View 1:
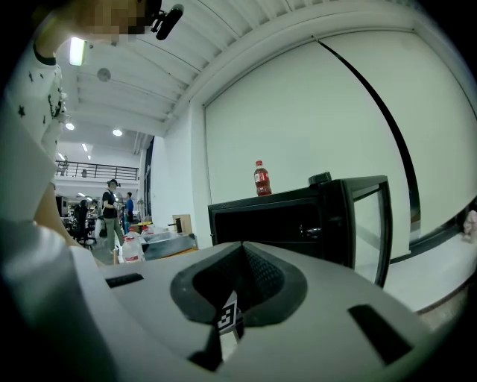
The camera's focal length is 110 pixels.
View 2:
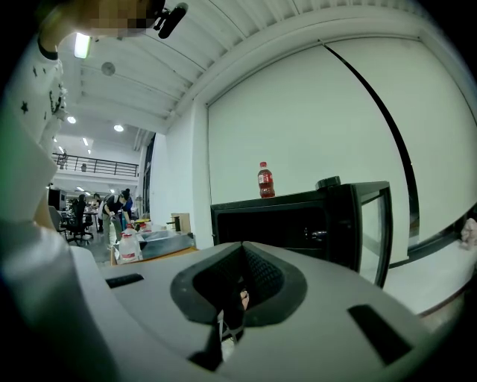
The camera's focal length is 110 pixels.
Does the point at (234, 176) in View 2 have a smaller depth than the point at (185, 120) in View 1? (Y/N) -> Y
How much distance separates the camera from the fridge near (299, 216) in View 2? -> around 0.27 metres
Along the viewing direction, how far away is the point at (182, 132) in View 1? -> around 1.52 metres
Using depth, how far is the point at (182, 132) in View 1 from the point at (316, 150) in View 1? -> around 1.76 metres
